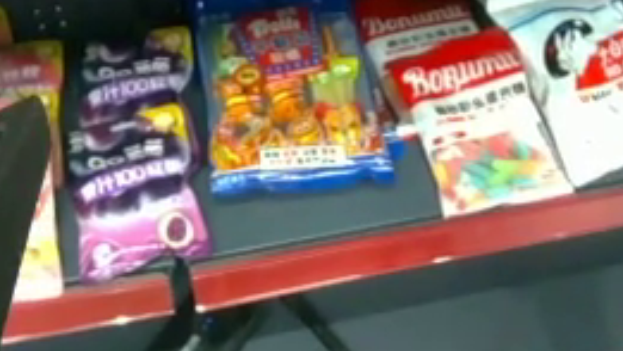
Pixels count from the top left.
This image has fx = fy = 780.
* **point (332, 299) range from camera:** 1075 mm
* **point (361, 20) range from camera:** 807 mm
* **point (504, 127) range from camera:** 713 mm
